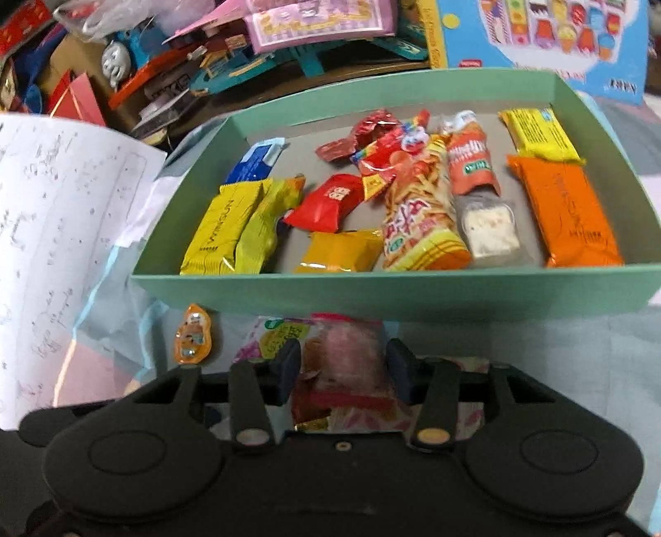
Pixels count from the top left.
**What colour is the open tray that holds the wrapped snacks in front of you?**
The tray is a muted green with a greyish inside.

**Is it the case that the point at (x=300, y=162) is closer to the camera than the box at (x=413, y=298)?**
No.

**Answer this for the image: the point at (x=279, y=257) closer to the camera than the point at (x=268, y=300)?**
No.

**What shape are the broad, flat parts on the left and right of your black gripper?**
They are rounded, like flat discs.

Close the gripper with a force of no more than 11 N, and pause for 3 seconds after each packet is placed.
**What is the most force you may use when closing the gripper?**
I may use at most 11 N.

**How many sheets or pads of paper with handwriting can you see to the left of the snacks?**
Just one.

